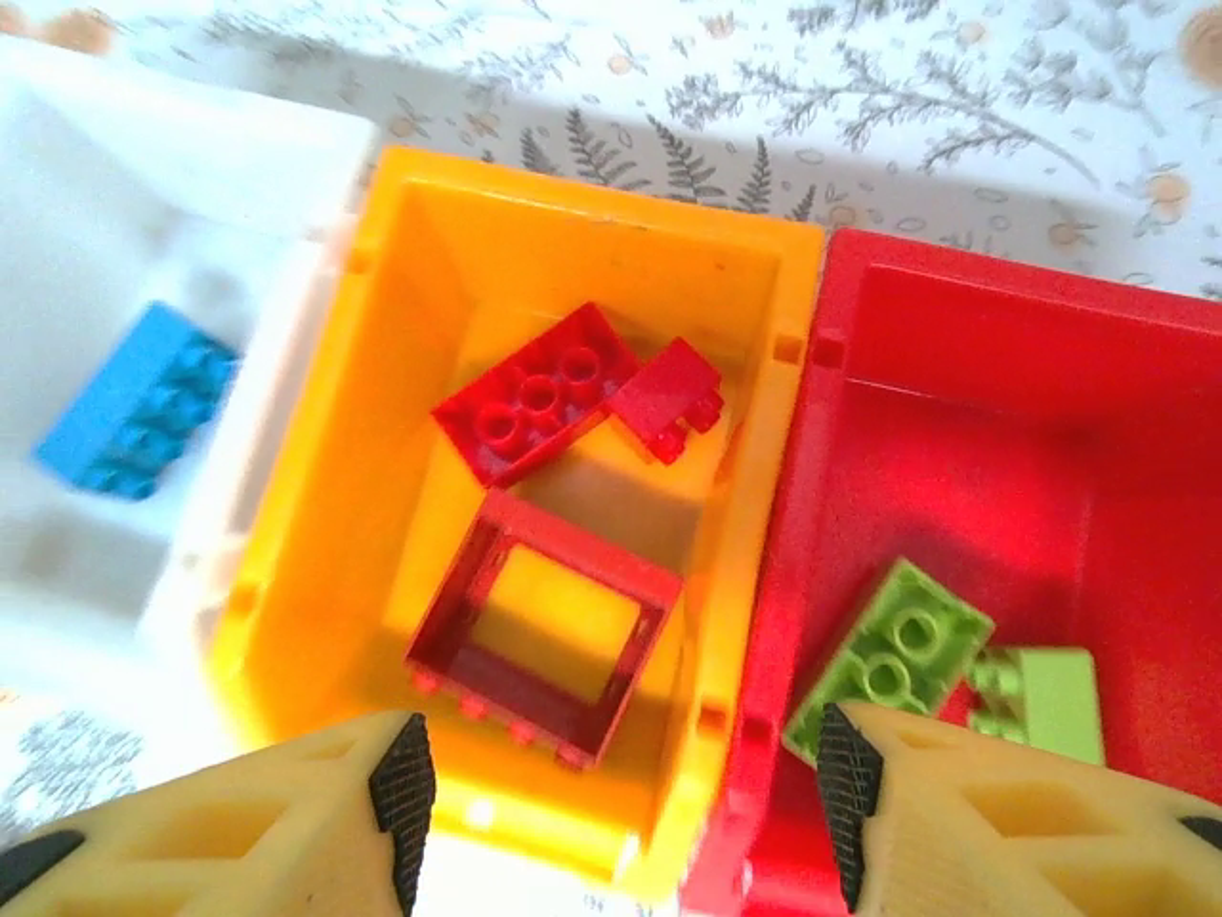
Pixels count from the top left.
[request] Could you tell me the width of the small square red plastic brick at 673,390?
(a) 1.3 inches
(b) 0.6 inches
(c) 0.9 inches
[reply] a
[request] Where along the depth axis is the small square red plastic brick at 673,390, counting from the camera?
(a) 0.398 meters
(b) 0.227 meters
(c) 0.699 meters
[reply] b
